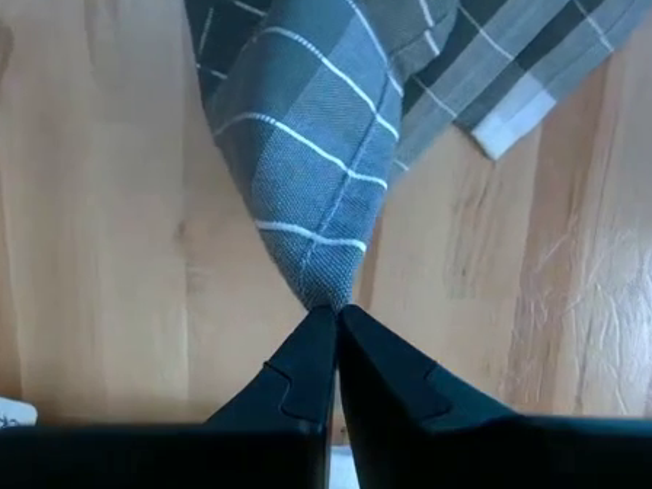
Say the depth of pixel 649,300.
27.2 cm

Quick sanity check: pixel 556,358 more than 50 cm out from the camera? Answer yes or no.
no

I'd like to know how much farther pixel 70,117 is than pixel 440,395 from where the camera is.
14.6 cm

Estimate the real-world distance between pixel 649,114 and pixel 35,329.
33.1 cm

